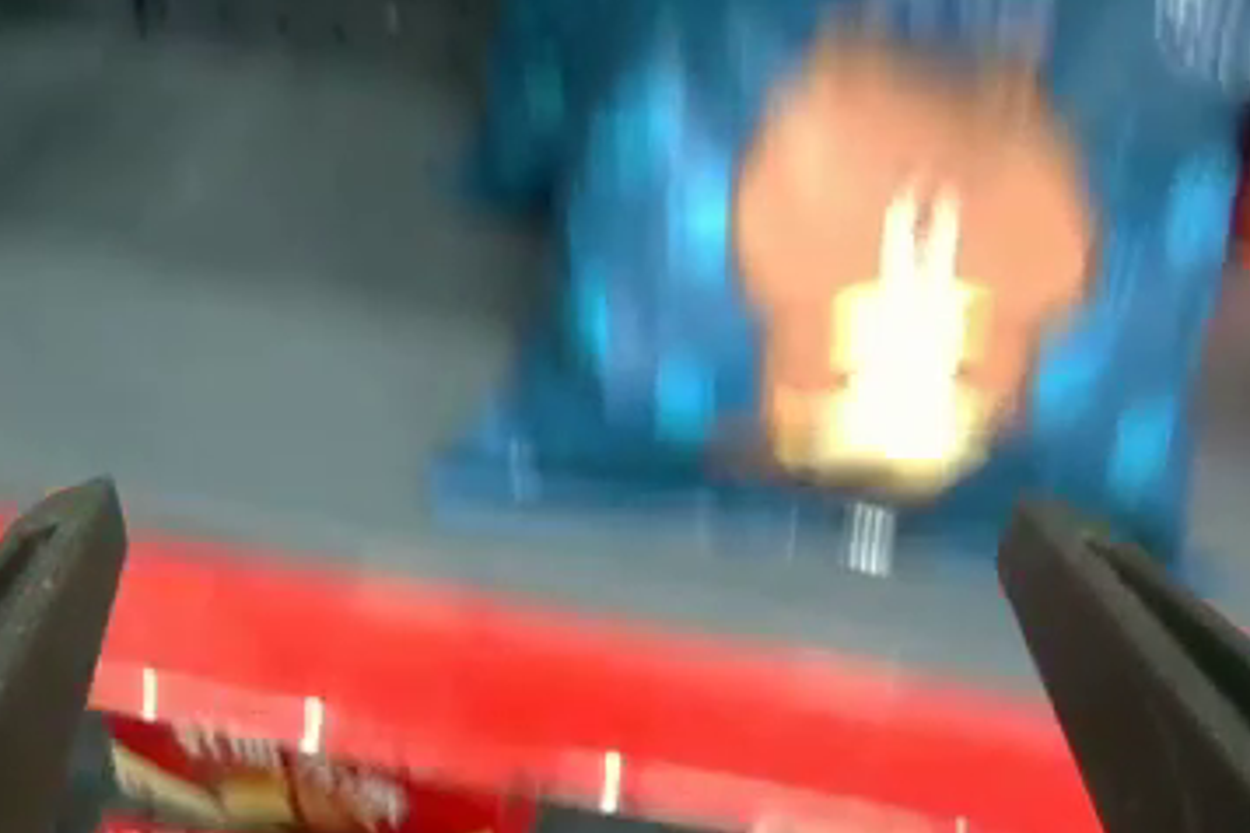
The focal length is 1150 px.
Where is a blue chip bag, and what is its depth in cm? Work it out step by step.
Pixel: (901, 173)
Edges: (564, 168), (1218, 267)
Apparent span = sqrt((1218 - 564)^2 + (267 - 168)^2) = 661 px
True span: about 16.3 cm
Depth = focal length * true span / apparent span = 1150 * 16.3 / 661 = 28.4 cm
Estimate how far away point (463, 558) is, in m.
0.297
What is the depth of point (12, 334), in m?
0.342
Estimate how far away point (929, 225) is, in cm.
27.0
